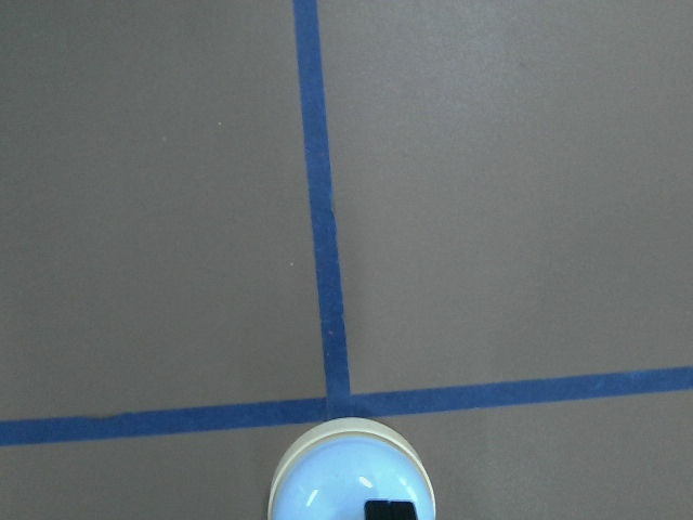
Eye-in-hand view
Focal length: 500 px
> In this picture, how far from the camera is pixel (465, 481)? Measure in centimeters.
20.9 cm
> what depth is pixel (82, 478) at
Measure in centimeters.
20.2 cm
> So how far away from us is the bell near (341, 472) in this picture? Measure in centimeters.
17.8 cm
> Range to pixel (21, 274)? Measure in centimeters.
20.3 cm
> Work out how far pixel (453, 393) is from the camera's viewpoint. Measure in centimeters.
20.9 cm
